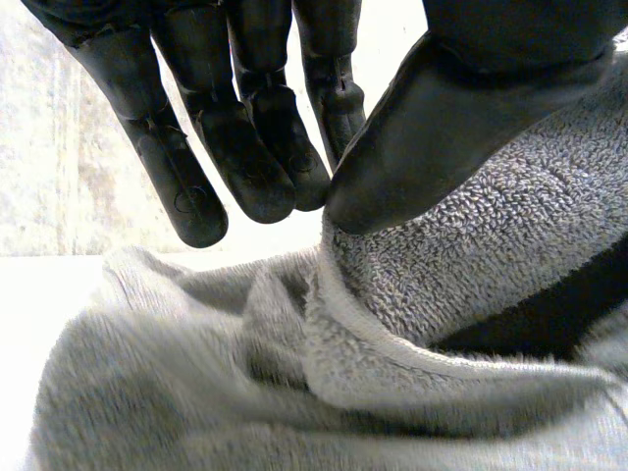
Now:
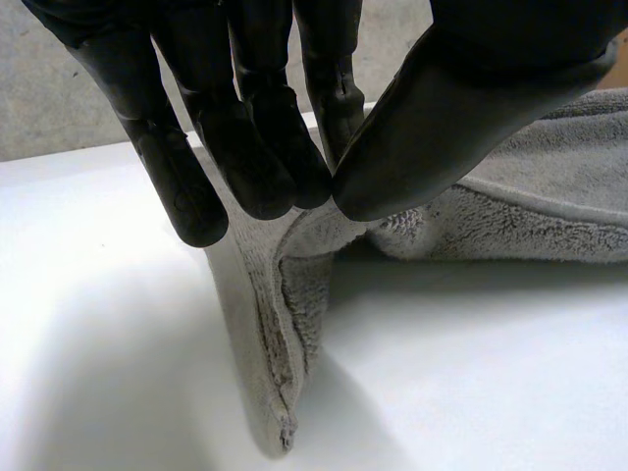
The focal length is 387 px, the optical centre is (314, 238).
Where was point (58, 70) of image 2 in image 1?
out of view
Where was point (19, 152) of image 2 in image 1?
out of view
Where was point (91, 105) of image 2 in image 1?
out of view
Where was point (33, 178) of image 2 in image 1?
out of view
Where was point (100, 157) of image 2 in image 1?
out of view
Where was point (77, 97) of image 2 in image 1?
out of view
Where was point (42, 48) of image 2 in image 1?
out of view
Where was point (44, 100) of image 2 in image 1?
out of view
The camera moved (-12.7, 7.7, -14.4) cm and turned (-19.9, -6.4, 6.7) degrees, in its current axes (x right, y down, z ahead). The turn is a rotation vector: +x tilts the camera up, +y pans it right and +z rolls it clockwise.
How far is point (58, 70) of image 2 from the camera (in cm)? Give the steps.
In image 1: out of view, so can't triangulate
Depth by eye ≈ 51.5 cm
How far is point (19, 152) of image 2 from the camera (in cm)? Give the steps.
In image 1: out of view, so can't triangulate
Depth by eye ≈ 52.5 cm
